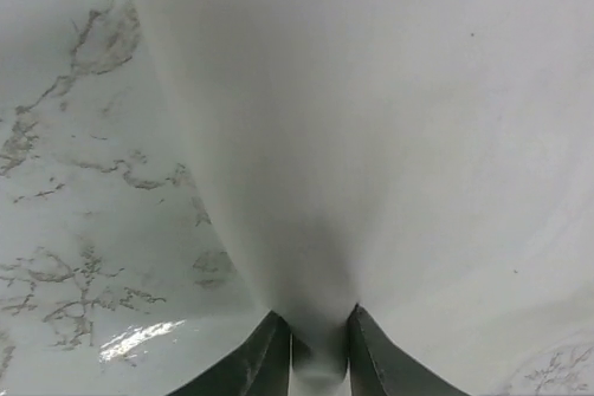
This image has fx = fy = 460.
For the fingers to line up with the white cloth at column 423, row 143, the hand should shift 33 mm to the right.
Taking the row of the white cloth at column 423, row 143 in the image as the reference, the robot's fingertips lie below it.
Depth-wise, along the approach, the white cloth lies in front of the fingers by 38 mm.
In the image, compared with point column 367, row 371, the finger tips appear higher.
